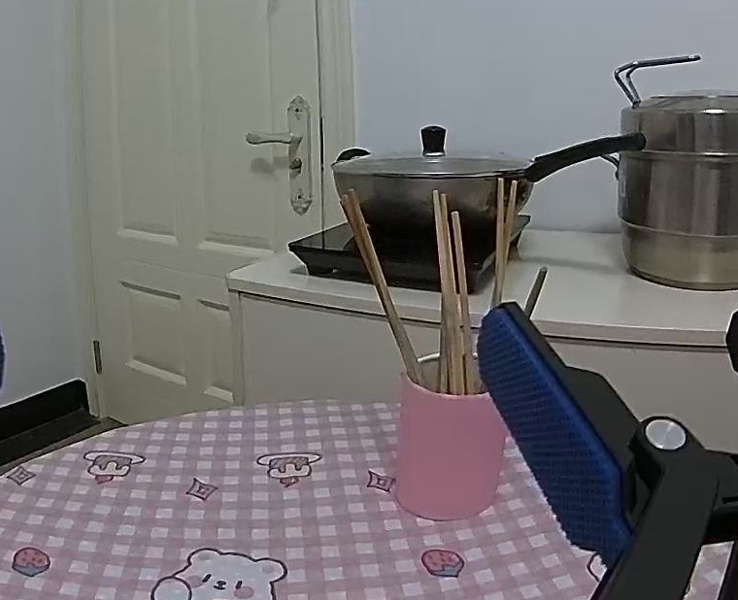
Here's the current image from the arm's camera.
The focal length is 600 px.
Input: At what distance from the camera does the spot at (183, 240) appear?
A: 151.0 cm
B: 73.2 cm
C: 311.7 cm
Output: A: 151.0 cm
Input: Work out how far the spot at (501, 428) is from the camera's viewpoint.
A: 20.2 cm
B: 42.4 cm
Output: B: 42.4 cm
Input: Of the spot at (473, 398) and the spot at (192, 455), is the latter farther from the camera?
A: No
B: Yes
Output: B: Yes
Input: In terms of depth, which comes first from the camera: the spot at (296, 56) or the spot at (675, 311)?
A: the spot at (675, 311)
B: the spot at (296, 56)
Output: A: the spot at (675, 311)
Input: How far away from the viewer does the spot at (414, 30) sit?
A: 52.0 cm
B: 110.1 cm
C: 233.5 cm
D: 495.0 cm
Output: B: 110.1 cm
